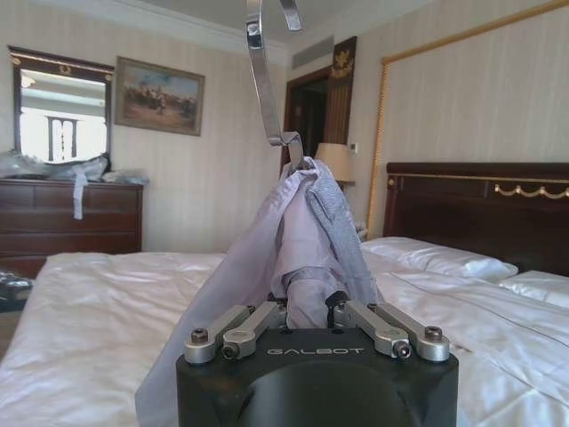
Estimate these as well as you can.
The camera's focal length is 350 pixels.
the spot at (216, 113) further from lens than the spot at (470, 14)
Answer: Yes.
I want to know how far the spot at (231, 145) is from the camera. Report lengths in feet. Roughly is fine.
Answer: 13 feet.
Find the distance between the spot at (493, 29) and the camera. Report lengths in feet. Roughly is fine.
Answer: 7 feet.
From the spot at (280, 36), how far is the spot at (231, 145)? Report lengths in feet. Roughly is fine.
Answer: 4 feet.
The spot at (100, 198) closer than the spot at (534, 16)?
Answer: No.
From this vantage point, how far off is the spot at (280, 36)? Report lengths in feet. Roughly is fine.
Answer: 12 feet.
